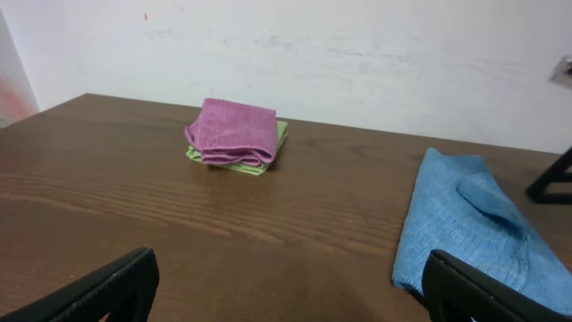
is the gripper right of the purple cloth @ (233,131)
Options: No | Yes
Yes
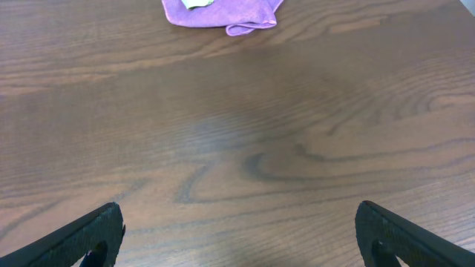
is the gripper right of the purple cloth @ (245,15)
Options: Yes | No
No
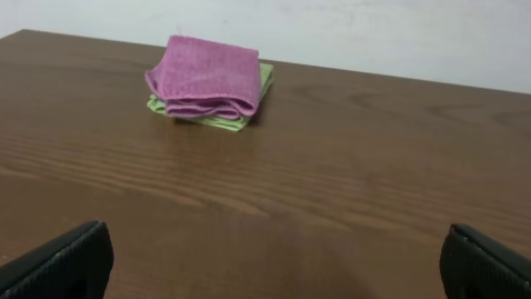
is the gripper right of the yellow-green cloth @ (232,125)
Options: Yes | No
Yes
